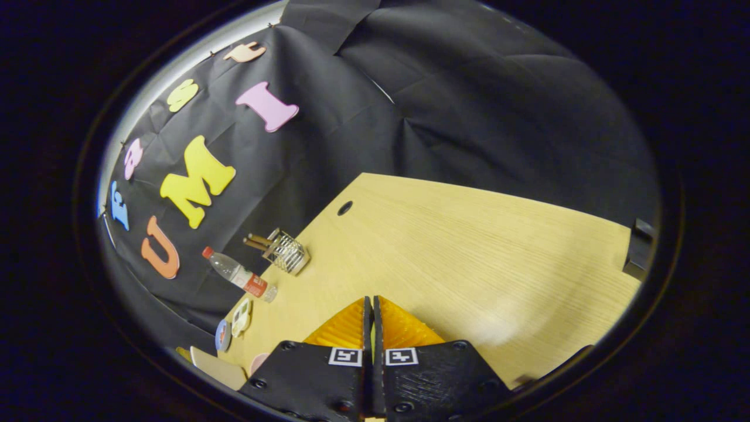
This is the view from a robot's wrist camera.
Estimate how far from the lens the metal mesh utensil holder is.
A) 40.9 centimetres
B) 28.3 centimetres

A

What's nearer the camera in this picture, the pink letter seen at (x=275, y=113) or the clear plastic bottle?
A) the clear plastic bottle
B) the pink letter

A

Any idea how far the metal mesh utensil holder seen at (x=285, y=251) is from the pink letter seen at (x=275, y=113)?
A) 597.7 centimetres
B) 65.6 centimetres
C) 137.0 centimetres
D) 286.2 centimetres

B

